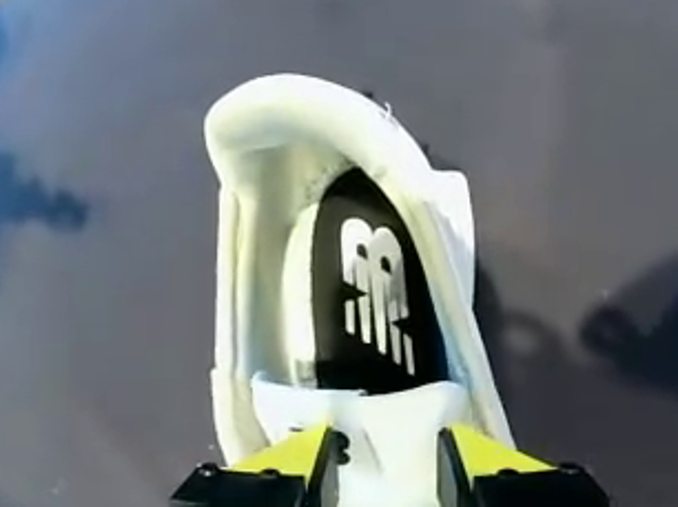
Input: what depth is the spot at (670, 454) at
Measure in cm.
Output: Looks like 16.6cm.
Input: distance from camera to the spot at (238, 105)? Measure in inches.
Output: 4.6in from the camera.
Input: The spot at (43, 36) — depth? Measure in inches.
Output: Somewhere near 12.9in.
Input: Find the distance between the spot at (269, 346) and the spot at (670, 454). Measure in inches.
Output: 7.5in or so.
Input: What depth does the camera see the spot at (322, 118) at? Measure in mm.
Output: Approximately 117mm.
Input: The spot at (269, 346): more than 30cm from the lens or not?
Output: no
